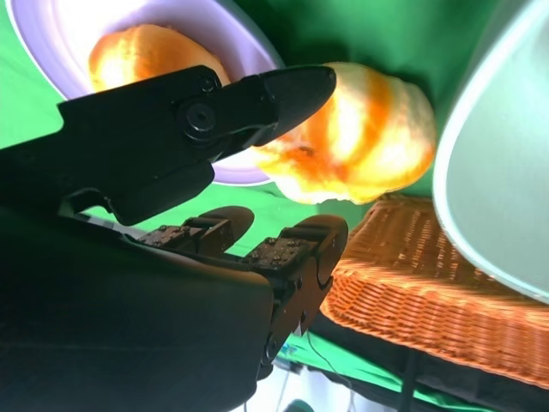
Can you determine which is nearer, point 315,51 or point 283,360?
point 315,51

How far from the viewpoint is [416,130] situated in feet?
0.554

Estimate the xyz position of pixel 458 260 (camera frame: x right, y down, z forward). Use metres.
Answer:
(0.114, 0.035, 0.210)

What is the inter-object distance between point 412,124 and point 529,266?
8.2cm

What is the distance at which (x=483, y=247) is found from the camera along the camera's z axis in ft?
0.420

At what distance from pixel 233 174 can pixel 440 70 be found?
0.175 meters

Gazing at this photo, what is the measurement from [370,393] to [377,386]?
0.403ft

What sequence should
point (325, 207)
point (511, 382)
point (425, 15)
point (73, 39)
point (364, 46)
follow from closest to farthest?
point (425, 15) < point (364, 46) < point (73, 39) < point (325, 207) < point (511, 382)

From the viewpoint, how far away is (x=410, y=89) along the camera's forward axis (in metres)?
0.172

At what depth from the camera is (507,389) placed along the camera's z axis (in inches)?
25.56

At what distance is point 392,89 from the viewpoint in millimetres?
166

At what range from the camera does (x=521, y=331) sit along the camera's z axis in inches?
13.11

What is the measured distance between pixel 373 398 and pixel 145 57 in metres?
1.219

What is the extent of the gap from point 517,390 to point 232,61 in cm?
80.4

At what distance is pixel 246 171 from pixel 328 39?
133 millimetres

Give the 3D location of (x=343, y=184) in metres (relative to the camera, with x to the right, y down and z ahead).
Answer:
(0.036, -0.012, 0.189)

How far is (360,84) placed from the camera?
162mm

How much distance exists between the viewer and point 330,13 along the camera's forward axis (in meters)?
0.160

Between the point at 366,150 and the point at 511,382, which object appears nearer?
the point at 366,150

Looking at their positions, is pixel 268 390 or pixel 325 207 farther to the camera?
pixel 268 390

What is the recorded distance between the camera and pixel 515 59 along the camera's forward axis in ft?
0.479

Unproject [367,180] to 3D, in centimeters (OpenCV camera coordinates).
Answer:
(4.8, -1.4, 18.3)

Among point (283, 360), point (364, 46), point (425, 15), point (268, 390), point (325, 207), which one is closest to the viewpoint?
point (425, 15)
